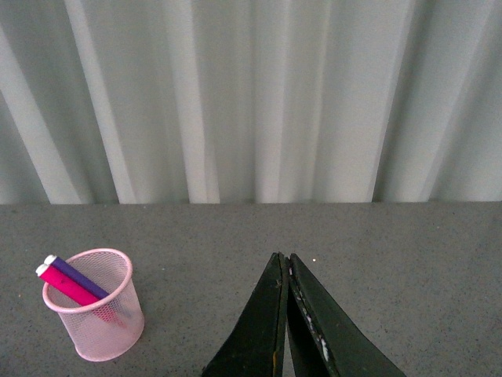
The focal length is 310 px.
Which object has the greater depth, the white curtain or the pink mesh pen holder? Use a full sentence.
Comparing the white curtain with the pink mesh pen holder, the object at greater depth is the white curtain.
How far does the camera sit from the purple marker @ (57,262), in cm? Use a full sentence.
Seen from the camera, the purple marker @ (57,262) lies at a depth of 32.7 centimeters.
